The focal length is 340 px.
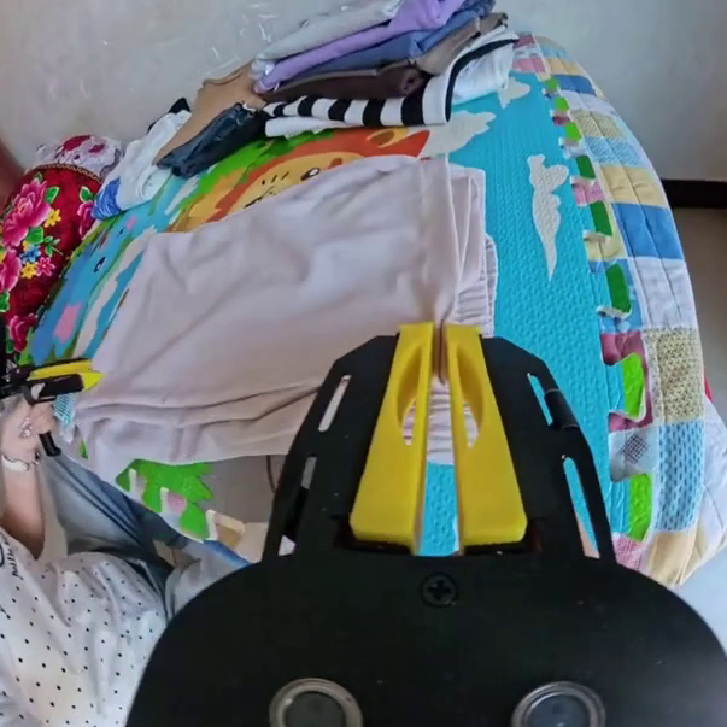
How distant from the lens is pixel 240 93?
524mm

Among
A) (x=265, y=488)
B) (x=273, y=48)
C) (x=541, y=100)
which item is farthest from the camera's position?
(x=273, y=48)

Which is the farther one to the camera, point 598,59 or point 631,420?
point 598,59

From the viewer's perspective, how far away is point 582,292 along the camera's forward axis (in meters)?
0.204

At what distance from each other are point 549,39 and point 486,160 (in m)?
0.542

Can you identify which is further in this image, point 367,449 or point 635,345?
point 635,345

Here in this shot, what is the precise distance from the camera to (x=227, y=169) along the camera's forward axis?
589 mm

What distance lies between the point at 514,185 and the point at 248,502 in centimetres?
36.4

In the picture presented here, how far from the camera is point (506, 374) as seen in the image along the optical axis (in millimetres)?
89

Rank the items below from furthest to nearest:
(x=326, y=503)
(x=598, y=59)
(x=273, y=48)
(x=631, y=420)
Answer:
(x=598, y=59) > (x=273, y=48) > (x=631, y=420) > (x=326, y=503)

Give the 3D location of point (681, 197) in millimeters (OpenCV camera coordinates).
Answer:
(1058, -558, 712)

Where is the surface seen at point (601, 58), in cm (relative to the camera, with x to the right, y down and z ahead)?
(52.6, -73.2, 45.6)

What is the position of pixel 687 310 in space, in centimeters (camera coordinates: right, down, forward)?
(24.7, -3.6, 17.9)

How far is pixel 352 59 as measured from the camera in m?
0.371

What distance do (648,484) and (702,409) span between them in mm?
71

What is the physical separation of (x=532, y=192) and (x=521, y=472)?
289 mm

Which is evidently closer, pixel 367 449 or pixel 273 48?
pixel 367 449

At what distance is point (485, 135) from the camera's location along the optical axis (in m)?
0.325

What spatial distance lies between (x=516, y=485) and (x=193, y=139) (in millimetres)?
816

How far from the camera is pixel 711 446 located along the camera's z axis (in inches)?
6.16

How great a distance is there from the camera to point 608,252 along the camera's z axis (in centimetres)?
20.9

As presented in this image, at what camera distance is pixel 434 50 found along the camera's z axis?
317 mm

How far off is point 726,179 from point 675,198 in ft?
0.709
